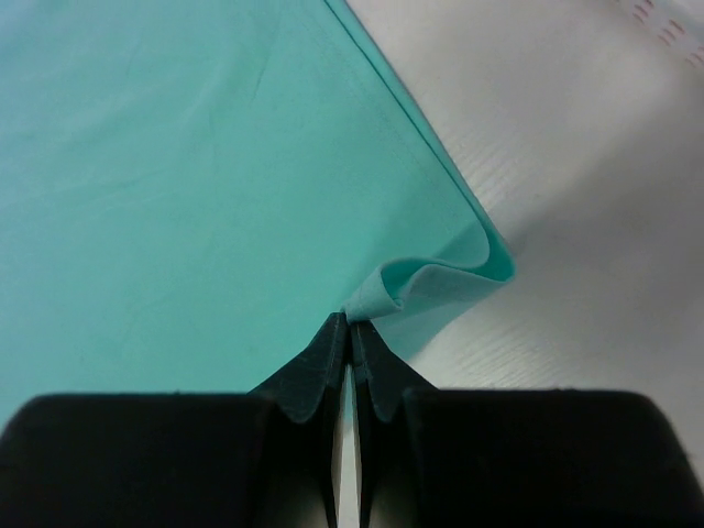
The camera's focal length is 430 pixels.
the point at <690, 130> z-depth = 6.2 in
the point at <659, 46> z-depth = 6.2 in
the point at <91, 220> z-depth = 11.5 in
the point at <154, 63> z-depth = 9.8 in
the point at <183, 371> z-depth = 11.1 in
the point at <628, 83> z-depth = 6.4 in
